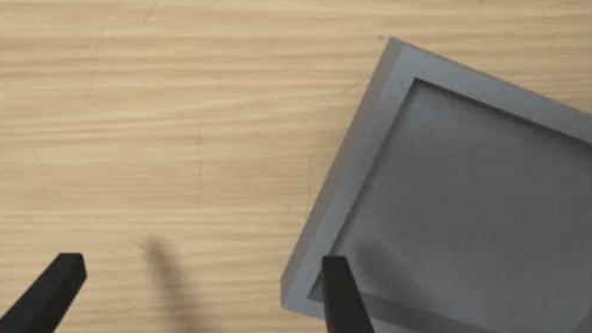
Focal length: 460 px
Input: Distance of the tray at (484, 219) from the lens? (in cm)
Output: About 17.9 centimetres
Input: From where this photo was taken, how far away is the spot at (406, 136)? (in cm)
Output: About 16.3 centimetres
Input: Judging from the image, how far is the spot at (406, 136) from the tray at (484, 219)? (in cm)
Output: About 4.7 centimetres
